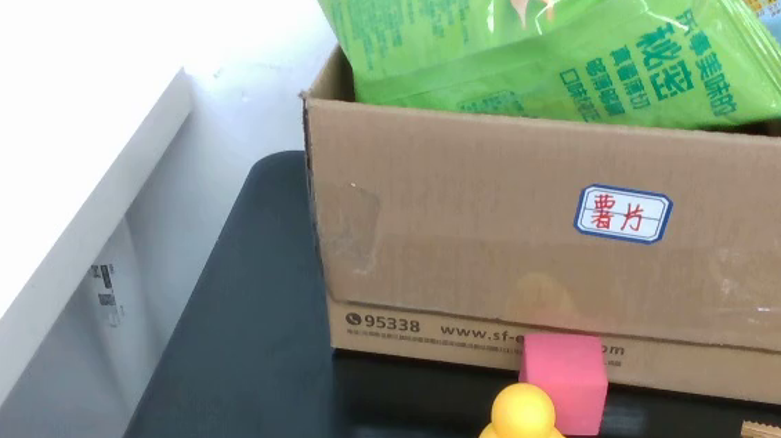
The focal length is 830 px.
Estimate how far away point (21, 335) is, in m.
0.401
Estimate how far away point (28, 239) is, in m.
0.429
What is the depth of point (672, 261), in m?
0.374
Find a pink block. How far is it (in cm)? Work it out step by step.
Pixel: (564, 364)
Opposite edges: (535, 384), (607, 384)
Size in the image = 607 − 535 = 72 px
Actual size ≈ 3.3 cm
Depth = focal length × actual size ÷ size in the image = 830 × 3.3 ÷ 72 = 38.0 cm
